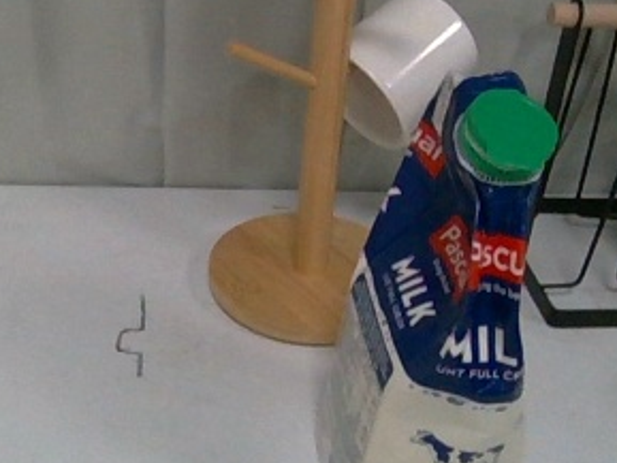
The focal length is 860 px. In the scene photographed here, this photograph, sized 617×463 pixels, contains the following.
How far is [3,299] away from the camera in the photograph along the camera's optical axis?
0.509 m

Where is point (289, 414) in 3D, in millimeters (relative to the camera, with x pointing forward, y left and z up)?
(452, 11, -96)

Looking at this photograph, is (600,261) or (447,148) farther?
(600,261)

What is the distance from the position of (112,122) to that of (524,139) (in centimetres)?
36.0

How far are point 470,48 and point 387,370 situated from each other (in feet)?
0.748

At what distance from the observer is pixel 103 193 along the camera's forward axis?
0.620 meters

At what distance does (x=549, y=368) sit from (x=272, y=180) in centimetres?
23.8

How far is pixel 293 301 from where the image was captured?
0.509 meters

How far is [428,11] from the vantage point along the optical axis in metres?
0.480

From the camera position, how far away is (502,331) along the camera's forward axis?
31.0cm

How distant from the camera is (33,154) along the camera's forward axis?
0.592m

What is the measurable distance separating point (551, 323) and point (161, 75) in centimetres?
29.0

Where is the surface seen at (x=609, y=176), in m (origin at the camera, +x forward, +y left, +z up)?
(0.629, -0.211, 0.040)

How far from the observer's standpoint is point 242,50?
1.378ft

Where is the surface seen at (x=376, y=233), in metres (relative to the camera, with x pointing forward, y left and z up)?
(0.382, -0.029, -0.001)

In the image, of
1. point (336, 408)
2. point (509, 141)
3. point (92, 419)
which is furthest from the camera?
point (92, 419)

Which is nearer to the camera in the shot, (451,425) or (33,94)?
(451,425)

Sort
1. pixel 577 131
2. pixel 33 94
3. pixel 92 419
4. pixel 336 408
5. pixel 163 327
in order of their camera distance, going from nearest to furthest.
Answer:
pixel 336 408
pixel 92 419
pixel 163 327
pixel 33 94
pixel 577 131

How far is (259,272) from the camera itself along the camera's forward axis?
530 mm

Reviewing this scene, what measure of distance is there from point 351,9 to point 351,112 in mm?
91

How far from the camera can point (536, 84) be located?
23.41 inches

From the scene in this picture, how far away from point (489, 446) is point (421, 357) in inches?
1.96

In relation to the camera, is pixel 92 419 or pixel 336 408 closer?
pixel 336 408
